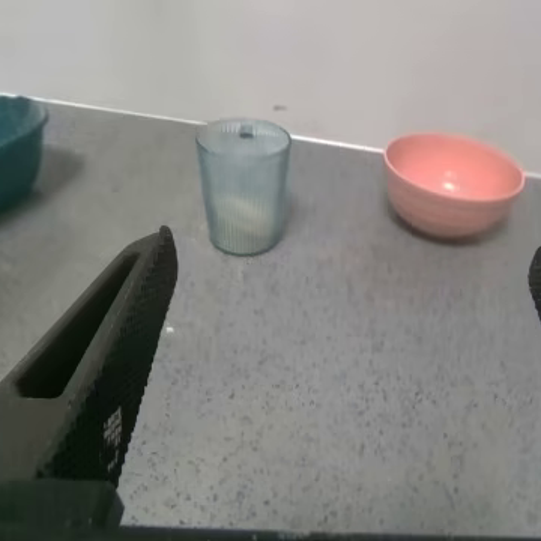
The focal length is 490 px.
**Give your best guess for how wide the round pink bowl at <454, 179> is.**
My estimate is 13.8 centimetres.

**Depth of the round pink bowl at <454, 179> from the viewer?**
Maybe 56.8 centimetres.

